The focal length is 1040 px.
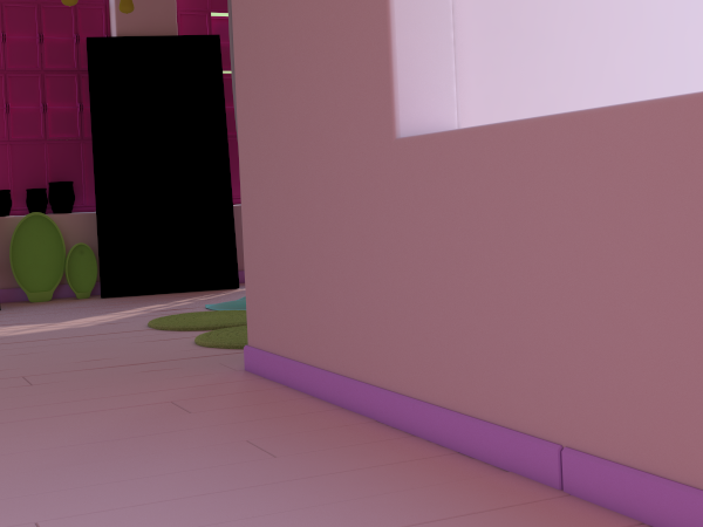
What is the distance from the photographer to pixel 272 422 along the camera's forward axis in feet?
11.5

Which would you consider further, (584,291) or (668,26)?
(668,26)

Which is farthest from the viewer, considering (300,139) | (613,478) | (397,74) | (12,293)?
(12,293)

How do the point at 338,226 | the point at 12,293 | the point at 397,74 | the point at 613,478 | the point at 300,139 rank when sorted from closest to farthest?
1. the point at 613,478
2. the point at 397,74
3. the point at 338,226
4. the point at 300,139
5. the point at 12,293

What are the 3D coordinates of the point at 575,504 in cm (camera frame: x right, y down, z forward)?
(53, 57, 252)

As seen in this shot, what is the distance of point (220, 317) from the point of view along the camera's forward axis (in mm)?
6386

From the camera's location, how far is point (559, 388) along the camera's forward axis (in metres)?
2.62

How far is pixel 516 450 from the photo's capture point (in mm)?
2782

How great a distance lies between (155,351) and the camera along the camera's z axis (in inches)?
207

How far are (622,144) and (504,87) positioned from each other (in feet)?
4.05

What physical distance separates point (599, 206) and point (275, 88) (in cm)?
196

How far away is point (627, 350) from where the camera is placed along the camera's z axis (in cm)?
239

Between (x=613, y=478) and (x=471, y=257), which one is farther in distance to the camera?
(x=471, y=257)

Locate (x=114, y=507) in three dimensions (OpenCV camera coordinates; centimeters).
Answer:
(-60, 61, 261)

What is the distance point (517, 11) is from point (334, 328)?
128cm

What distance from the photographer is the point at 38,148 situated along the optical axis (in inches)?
342

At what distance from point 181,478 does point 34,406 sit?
1315 mm

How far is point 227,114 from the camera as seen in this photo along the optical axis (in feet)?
31.0

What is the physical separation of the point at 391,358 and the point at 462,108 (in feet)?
2.82

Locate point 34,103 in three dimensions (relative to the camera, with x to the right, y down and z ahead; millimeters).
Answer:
(-2700, -1361, 8659)

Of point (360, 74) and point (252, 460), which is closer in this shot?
point (252, 460)

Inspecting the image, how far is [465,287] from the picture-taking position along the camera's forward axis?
2.97m

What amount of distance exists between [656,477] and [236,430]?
1501mm
